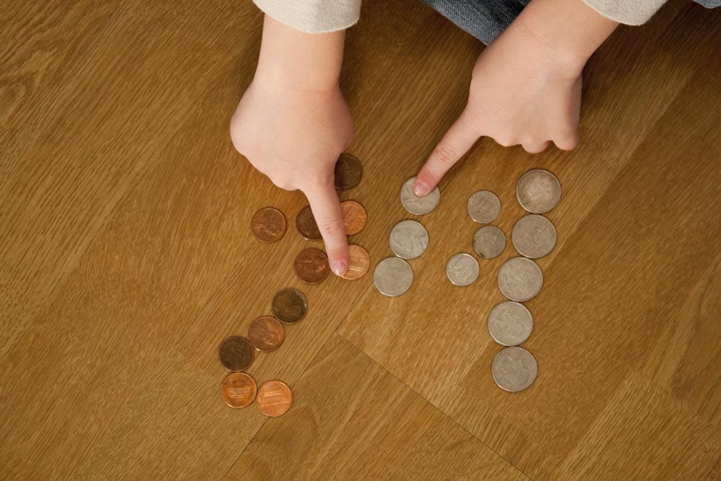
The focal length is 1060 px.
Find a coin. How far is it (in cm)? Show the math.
Location: (514, 369)
Endpoints: (491, 366), (537, 371)
Span in the image = √((537 − 491)² + (371 − 366)²) = 46 px
Physical span ≈ 2.4 cm
Depth = focal length × physical span / span in the image = 1060 × 2.4 / 46 = 55.3 cm
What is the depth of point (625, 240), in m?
0.563
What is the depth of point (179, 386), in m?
0.561
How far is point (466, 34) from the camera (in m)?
0.579
